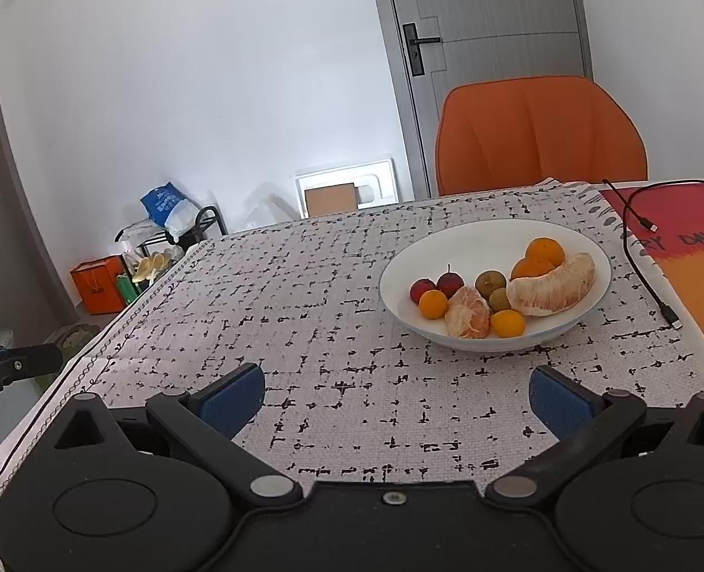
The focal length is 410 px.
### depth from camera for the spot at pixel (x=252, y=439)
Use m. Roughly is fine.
0.29 m

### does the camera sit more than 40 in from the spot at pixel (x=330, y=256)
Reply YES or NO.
NO

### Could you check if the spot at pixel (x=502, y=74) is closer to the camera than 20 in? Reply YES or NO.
NO

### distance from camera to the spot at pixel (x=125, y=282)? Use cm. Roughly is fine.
221 cm

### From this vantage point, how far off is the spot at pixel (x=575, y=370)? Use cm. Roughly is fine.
27 cm

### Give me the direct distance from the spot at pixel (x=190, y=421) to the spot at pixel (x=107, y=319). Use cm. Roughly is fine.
279 cm

